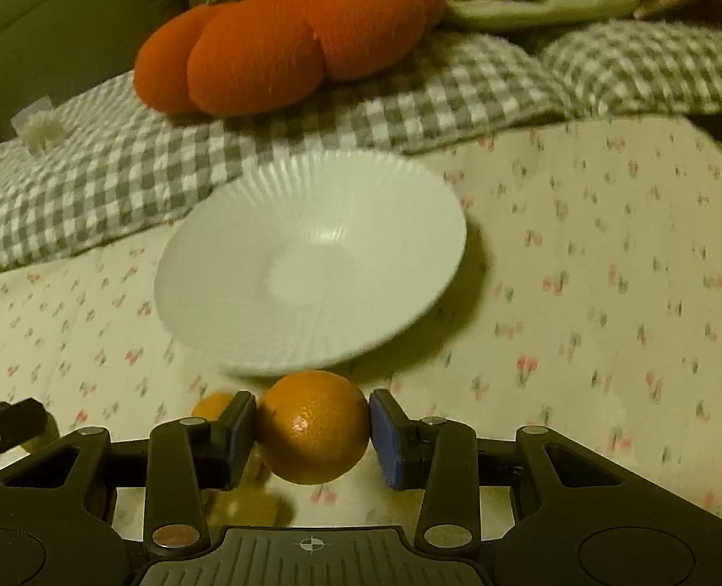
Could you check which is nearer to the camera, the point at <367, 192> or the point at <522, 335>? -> the point at <522, 335>
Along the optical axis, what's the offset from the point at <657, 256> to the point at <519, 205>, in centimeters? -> roughly 6.7 centimeters
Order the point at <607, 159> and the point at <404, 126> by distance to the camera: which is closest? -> the point at <607, 159>
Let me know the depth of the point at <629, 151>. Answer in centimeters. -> roughly 34.0 centimeters
